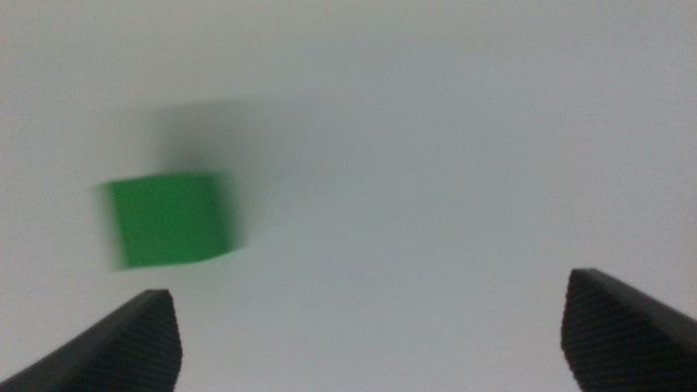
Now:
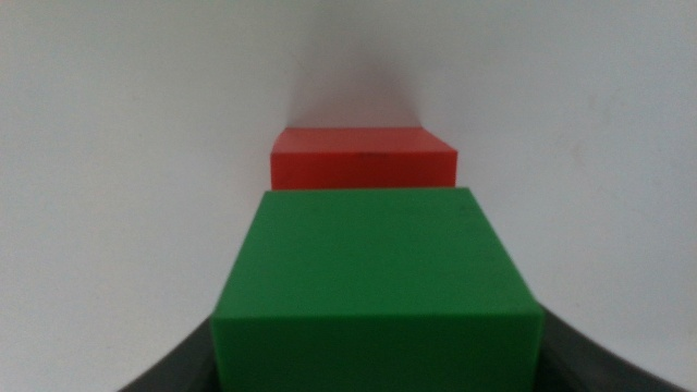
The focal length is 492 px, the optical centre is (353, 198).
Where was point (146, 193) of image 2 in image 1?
out of view
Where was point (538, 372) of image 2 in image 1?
on the gripper
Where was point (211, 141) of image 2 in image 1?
out of view
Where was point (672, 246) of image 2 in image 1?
out of view
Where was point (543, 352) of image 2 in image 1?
on the gripper
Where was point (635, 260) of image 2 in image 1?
out of view
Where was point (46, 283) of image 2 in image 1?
out of view
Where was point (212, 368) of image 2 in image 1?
on the gripper
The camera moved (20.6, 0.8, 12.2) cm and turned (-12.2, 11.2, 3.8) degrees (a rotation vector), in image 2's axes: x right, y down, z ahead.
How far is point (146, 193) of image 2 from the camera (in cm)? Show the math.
In image 1: out of view, so can't triangulate
Depth ~ 17.7 cm
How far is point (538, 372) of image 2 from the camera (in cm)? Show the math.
In image 1: it moves with the camera, so can't triangulate
Depth ~ 8.1 cm
